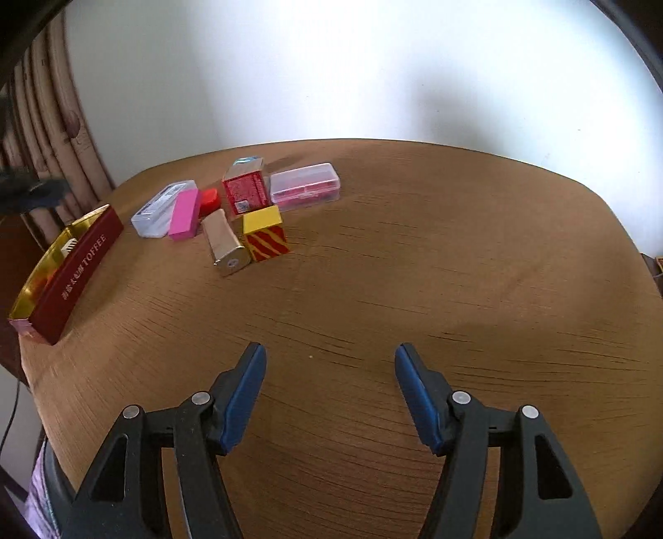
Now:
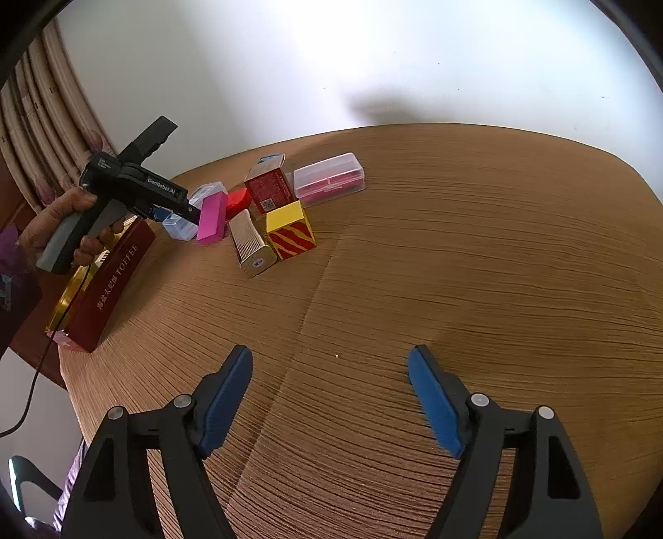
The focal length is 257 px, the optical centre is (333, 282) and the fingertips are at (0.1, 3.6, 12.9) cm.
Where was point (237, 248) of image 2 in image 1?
[211, 247]
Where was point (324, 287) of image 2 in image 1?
[299, 290]
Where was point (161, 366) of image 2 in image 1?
[129, 362]
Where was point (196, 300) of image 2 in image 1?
[167, 296]
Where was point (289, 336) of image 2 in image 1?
[265, 336]
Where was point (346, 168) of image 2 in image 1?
[323, 177]
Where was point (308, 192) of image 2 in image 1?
[284, 197]
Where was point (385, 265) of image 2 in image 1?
[358, 273]
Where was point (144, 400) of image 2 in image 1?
[112, 397]
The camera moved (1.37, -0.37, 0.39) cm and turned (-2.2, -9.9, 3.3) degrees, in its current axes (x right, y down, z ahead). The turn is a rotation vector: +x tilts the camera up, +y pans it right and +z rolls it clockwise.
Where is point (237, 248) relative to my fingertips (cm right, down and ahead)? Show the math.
Match in image 1: (211, 247)
Lens distortion: too large to triangulate
Depth ≈ 20.2 cm
Right of the camera ≈ -8.0 cm
Down from the camera ≈ -2.8 cm
Offset = (right, down, depth) - fingertips = (-8.0, -2.8, 20.2) - (0.1, 3.6, 12.9) = (-8.1, -6.4, 7.3) cm
Between the fingers? no
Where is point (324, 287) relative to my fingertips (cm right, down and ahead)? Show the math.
Match in image 1: (299, 290)
Lens distortion: small
With the camera's turn undone = (299, 290) rotated by (2.2, 9.9, -3.3) degrees = (344, 281)
Disparity in x = 344 - 324 = 20 px
Pixels from centre = 344 - 333 = 11 px
Depth = (focal length * move right - pixels from centre * move ahead) / disparity = (257 * 1.37 - 11 * 0.39) / 20 = (352.09 - 4.29) / 20 = 347.8 / 20 = 17.4 cm
Right of the camera = (x - centre x) * depth / focal length = (324 - 333) * 17.4 / 257 = -0.6 cm
Down from the camera = (y - centre y) * depth / focal length = (287 - 282) * 17.4 / 257 = 0.3 cm
Offset = (right, down, depth) - fingertips = (-0.6, 0.3, 17.4) - (0.1, 3.6, 12.9) = (-0.7, -3.3, 4.5) cm
Between the fingers? no
